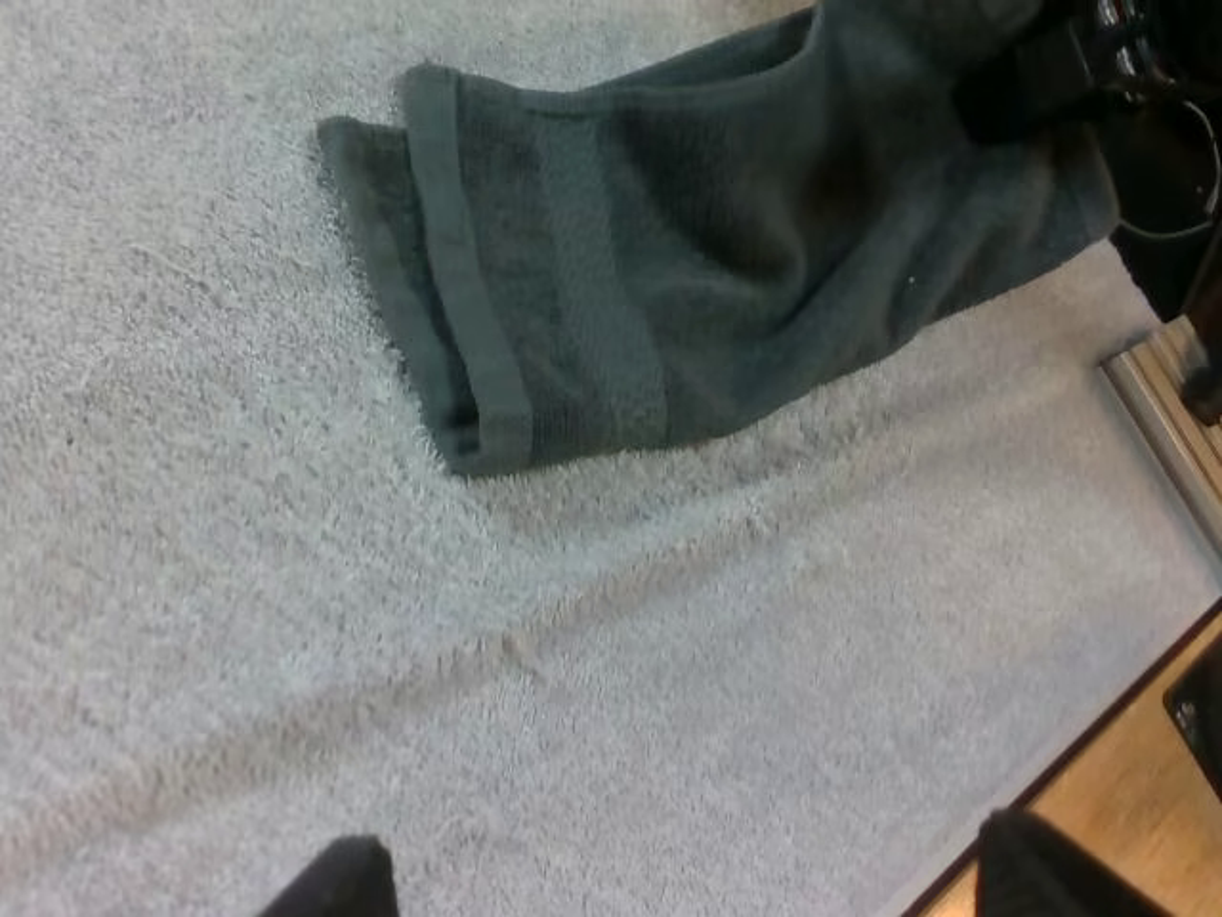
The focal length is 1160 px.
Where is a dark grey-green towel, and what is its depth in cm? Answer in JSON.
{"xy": [631, 262], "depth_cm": 38.6}
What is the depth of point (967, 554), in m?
0.442
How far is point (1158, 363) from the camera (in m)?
0.532
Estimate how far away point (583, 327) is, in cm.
36.7
